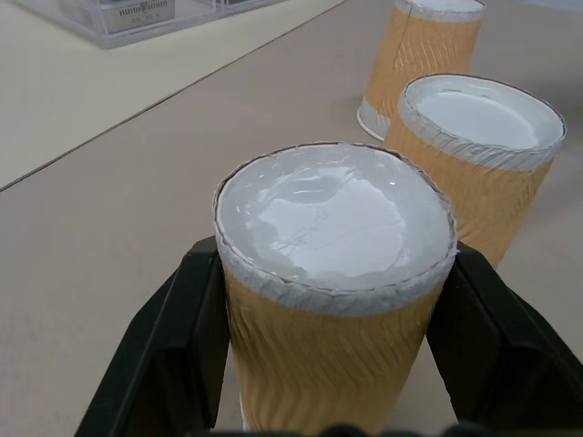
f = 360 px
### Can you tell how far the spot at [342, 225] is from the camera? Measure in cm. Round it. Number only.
8

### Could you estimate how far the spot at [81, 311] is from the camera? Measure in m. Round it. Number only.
0.15

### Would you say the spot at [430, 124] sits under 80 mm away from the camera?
no

